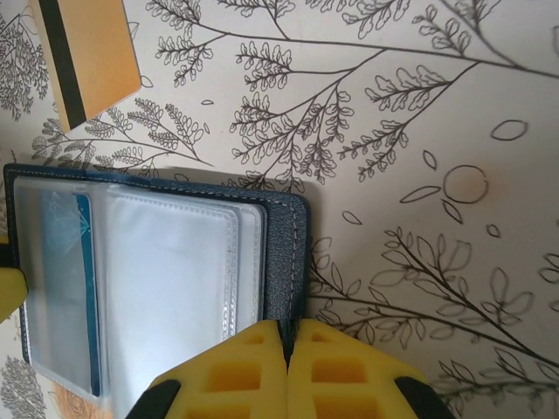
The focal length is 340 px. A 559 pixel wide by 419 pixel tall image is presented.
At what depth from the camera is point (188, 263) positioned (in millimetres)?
109

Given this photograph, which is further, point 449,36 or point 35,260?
point 35,260

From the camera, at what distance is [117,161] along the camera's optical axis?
133mm

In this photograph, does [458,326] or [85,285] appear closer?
[458,326]

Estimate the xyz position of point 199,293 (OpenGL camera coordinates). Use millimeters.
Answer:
(-26, -27, -109)

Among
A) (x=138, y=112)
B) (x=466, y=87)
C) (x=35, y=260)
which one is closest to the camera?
(x=466, y=87)

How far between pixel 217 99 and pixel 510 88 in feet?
0.253

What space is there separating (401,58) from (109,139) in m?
0.111

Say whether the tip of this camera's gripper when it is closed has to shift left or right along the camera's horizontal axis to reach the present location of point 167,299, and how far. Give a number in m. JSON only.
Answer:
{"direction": "left", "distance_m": 0.040}

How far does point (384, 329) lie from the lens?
0.089 m

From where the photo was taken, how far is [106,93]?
131 millimetres

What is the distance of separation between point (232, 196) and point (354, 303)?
0.153 feet

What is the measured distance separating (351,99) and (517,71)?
0.035 meters

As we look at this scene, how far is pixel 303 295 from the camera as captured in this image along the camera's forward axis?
97mm

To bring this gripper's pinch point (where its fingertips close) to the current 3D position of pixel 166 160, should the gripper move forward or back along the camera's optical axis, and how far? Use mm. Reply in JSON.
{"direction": "forward", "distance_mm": 27}

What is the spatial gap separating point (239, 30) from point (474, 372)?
0.361 feet

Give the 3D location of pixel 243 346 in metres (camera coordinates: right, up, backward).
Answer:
(-0.009, -0.030, -0.075)

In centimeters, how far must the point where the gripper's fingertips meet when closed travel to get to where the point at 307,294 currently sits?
1.4

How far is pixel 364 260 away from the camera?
0.090m

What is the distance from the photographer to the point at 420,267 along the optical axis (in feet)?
0.273

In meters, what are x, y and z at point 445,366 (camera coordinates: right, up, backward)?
(0.040, -0.039, -0.083)

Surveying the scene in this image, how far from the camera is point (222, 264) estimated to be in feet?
0.338

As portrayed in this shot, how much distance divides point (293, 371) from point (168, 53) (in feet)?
0.343

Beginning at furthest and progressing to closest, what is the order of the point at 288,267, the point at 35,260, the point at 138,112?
the point at 35,260 > the point at 138,112 > the point at 288,267

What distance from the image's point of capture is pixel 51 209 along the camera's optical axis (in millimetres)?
143

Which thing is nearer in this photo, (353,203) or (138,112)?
(353,203)

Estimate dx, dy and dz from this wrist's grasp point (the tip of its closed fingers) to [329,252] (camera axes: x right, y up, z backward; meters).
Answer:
(0.012, 0.024, -0.001)
